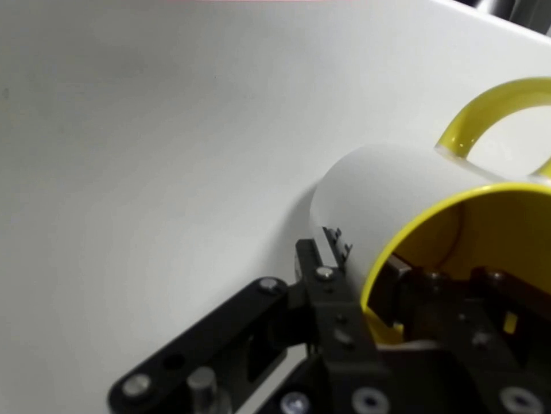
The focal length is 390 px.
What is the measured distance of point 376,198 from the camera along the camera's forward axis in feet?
0.46

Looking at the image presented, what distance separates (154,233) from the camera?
24.6 centimetres

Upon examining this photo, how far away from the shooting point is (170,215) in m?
0.24

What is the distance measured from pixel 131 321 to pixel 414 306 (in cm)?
20.5

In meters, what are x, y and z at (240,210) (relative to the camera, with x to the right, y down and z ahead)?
(-0.021, 0.002, 0.237)

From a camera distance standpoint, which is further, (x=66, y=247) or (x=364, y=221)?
(x=66, y=247)

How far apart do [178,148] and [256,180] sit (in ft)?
0.16

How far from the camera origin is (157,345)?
267 mm

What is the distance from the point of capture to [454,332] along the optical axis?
93mm

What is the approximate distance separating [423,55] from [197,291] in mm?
190

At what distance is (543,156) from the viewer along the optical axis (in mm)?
215

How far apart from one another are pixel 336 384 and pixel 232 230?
0.17m

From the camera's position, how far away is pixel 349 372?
7.7 cm

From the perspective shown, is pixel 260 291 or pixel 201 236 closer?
pixel 260 291

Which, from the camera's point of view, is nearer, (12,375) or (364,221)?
(364,221)

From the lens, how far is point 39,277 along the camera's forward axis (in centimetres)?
26.2

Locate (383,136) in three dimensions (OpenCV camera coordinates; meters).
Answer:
(0.059, -0.039, 0.219)

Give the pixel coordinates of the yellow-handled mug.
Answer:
(385, 177)
